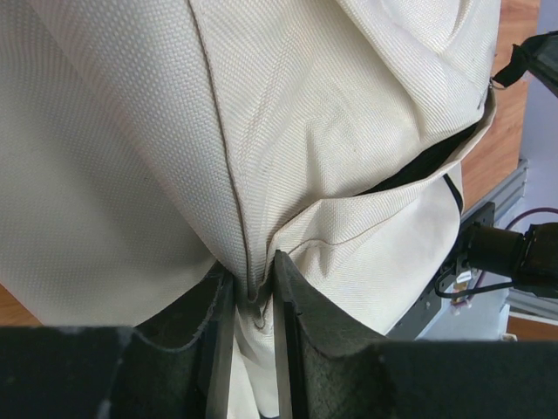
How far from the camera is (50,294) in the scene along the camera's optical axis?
0.470 ft

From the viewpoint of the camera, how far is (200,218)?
11.8 cm

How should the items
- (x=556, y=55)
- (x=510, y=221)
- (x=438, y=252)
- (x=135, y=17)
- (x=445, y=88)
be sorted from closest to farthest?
(x=135, y=17), (x=445, y=88), (x=556, y=55), (x=438, y=252), (x=510, y=221)

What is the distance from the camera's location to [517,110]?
0.631 meters

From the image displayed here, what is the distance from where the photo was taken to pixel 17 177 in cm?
12.2

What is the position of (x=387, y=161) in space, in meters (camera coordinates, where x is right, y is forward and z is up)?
(0.049, 0.175, 0.022)

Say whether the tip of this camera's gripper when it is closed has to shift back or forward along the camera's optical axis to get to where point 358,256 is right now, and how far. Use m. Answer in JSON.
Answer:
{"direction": "forward", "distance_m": 0.046}

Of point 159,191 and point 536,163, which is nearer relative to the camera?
point 159,191

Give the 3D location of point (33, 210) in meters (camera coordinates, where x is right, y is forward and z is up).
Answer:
(-0.087, 0.128, 0.000)

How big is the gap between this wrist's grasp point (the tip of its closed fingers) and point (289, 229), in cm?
1.8

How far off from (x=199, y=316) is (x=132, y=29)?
0.069 meters

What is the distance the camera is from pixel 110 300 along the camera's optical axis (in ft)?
0.507

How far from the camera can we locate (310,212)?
15.7 centimetres

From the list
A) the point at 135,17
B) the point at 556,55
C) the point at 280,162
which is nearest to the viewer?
the point at 135,17

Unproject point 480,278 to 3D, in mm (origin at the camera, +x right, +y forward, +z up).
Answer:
(298, 571, -103)

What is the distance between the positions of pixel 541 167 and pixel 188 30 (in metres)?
0.823

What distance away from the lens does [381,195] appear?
0.550ft

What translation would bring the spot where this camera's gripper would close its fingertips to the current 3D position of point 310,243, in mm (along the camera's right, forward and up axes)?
(24, 18, 4)

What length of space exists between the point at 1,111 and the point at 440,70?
0.536 feet

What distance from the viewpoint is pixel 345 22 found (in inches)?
5.67

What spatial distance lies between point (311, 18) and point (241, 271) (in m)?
0.096

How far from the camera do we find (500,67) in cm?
53.3

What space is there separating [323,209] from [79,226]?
9.6cm

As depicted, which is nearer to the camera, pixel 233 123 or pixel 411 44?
pixel 233 123

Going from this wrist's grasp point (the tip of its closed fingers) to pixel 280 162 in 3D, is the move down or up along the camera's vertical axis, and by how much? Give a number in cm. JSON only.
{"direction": "up", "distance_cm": 3.6}

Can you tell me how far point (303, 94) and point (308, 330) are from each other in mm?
99

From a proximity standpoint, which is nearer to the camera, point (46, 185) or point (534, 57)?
point (46, 185)
